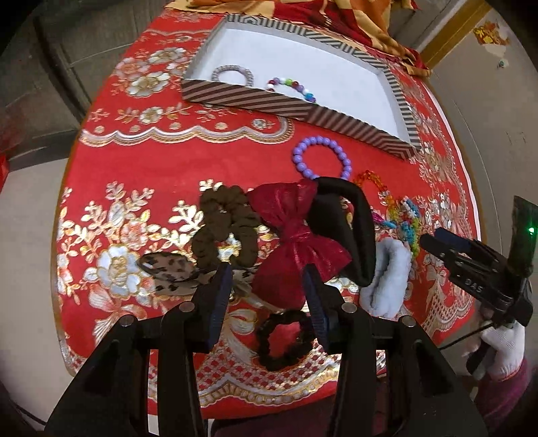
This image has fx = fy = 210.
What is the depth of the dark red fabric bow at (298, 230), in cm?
17.5
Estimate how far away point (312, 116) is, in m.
0.214
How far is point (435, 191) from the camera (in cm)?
26.8
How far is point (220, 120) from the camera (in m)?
0.208
